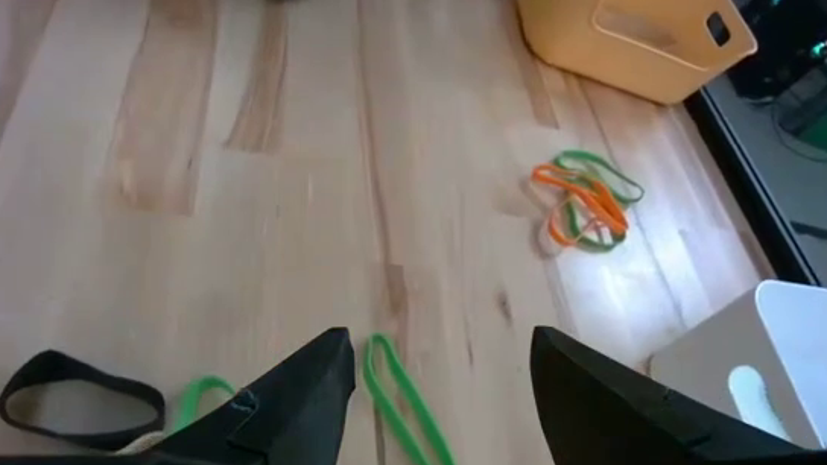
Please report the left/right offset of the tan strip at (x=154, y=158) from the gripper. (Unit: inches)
left by 5.5 inches

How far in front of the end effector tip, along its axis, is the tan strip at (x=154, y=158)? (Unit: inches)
6.4 inches

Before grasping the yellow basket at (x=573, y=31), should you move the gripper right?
yes

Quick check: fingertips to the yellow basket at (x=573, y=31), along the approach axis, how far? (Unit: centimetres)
35.6 centimetres

